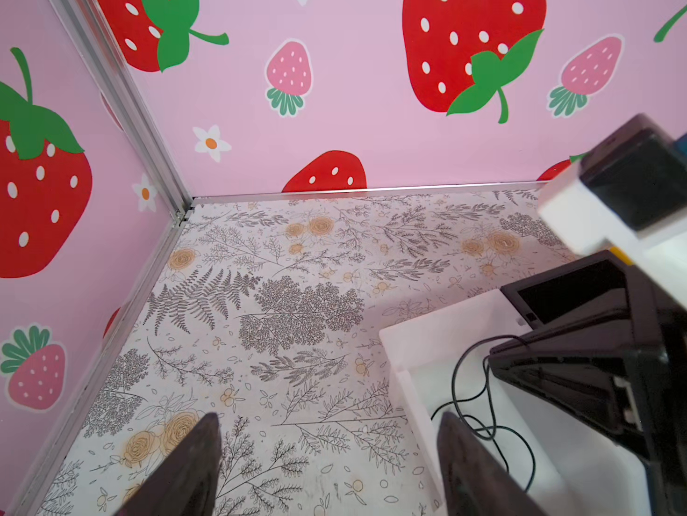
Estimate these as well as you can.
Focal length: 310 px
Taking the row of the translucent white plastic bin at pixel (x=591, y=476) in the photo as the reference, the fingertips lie above it.
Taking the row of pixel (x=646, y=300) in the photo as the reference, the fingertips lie below it.
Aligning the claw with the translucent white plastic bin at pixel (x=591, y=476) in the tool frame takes 0.189 m right and 0.148 m down.
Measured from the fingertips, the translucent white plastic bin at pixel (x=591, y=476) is 0.249 m away.
